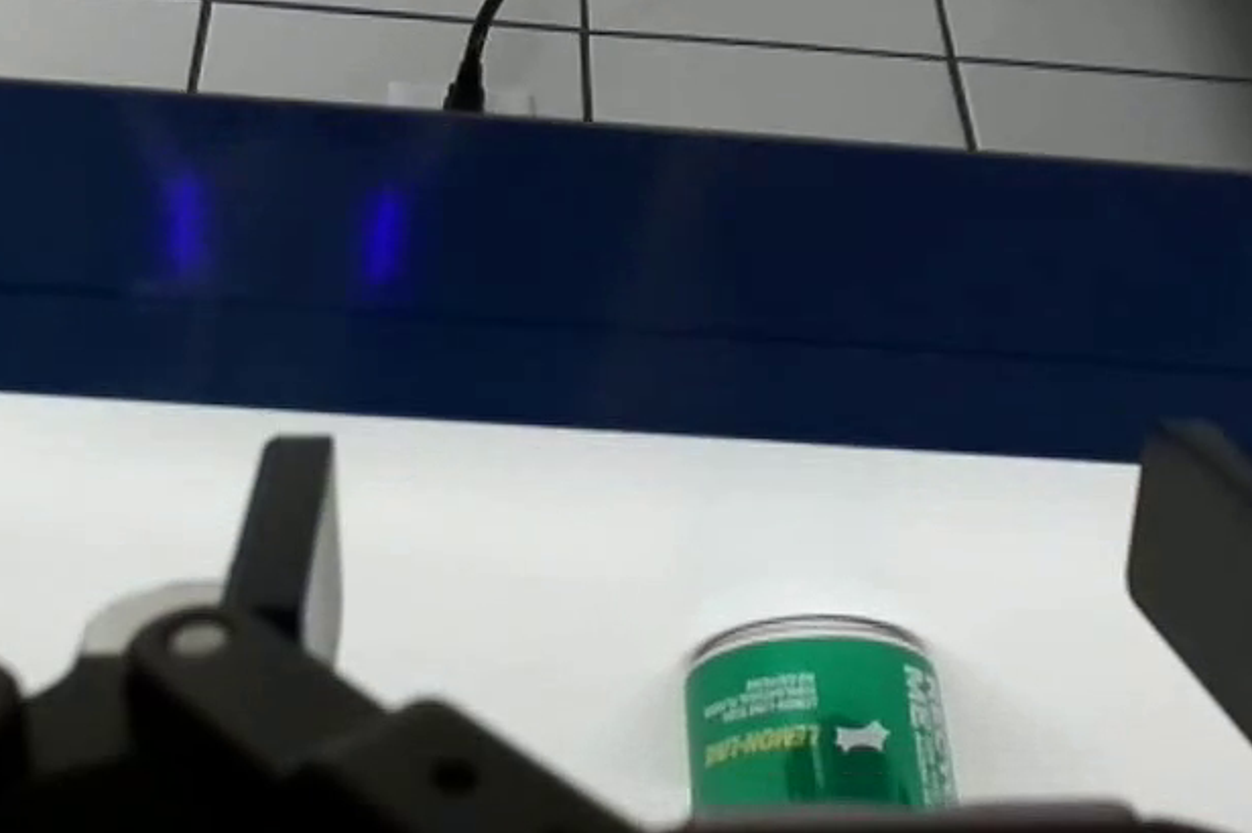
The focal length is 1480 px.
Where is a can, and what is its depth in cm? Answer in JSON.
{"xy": [814, 720], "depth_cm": 32.4}
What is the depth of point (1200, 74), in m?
0.823
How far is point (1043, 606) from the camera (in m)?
0.320
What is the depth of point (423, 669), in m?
0.352
